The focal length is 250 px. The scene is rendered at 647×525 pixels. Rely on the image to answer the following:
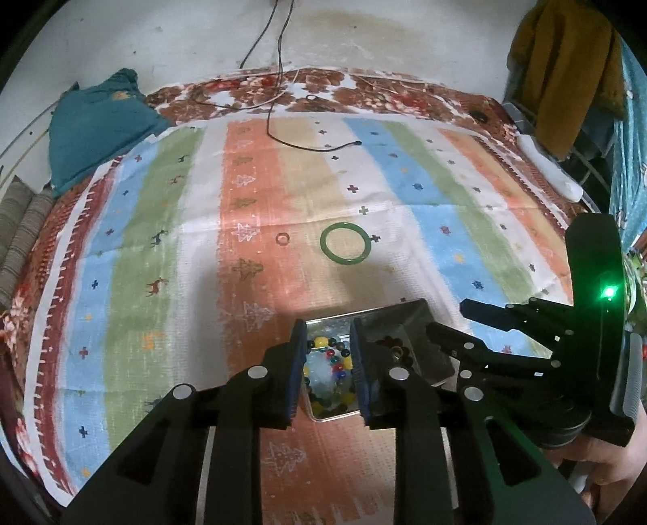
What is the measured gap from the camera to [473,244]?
0.396 m

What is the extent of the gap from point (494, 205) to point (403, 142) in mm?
286

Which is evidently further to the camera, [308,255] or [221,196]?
[221,196]

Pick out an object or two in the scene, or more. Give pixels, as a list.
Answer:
- mustard garment [566, 69]

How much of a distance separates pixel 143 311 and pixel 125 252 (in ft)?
0.408

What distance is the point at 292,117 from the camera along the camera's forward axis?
58.3 centimetres

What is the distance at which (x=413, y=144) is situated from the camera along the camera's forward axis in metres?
0.585

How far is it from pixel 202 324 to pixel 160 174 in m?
0.367

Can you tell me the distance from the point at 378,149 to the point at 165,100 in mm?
762

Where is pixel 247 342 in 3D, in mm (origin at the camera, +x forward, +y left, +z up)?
(256, 88, -83)

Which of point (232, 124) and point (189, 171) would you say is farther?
point (232, 124)

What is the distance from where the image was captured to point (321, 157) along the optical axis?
1.582ft

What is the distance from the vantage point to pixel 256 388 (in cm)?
7.1

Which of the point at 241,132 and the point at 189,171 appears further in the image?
the point at 241,132

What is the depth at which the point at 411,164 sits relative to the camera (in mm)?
514

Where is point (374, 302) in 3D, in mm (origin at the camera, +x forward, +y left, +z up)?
(313, -59, -46)

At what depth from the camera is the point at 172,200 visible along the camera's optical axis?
1.209ft

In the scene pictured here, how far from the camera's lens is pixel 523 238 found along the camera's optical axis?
436 mm
